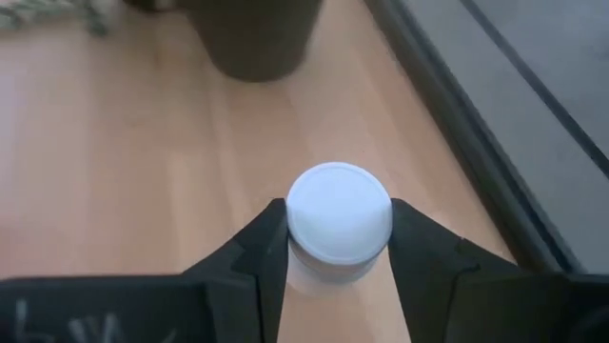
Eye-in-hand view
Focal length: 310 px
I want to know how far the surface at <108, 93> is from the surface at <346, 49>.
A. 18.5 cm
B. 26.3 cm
A
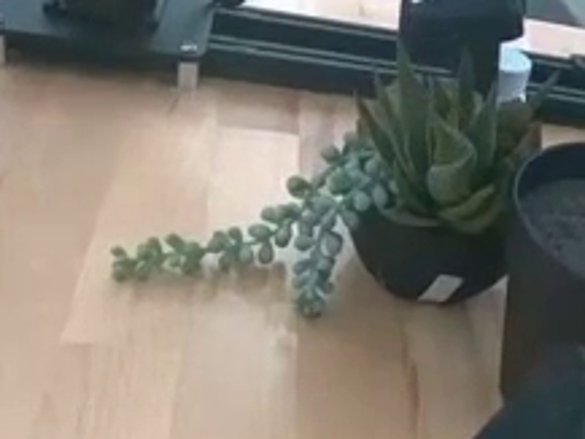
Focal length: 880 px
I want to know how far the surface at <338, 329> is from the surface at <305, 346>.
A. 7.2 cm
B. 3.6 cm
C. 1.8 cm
C
